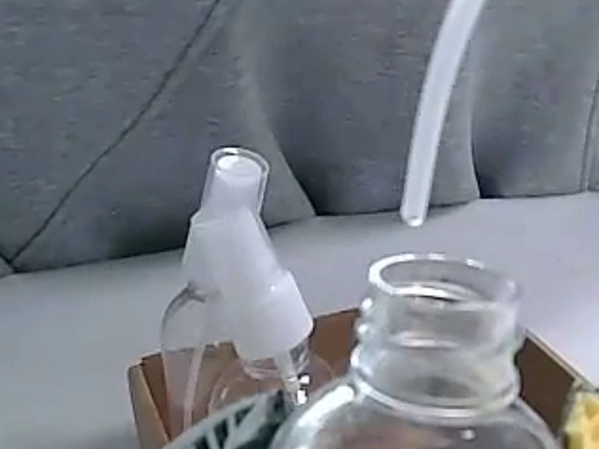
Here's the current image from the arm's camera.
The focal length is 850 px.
[request] distance camera the spot at pixel x=563, y=125
Report lengths in m.
[reply] 0.523 m.
[request] does the camera sit more than 1.2 m from the spot at pixel x=364, y=165
[reply] Nope.
[request] What's the 3D distance the spot at pixel x=355, y=218 to the spot at pixel x=364, y=165? Report lengths in m.
[reply] 0.044 m.
[request] Estimate the distance that separates the spot at pixel x=563, y=125 and the spot at pixel x=436, y=10. Report lengths in m.
[reply] 0.131 m.
[request] Who is nearer to the camera, the spot at pixel x=355, y=218 or the spot at pixel x=436, y=10?
[reply] The spot at pixel x=436, y=10.
[request] What's the distance from my viewpoint to the spot at pixel x=107, y=381? Report lengths in m.
[reply] 0.445 m.
[request] Estimate the camera's range to the spot at pixel x=438, y=404. Report lengths in m.
[reply] 0.102 m.
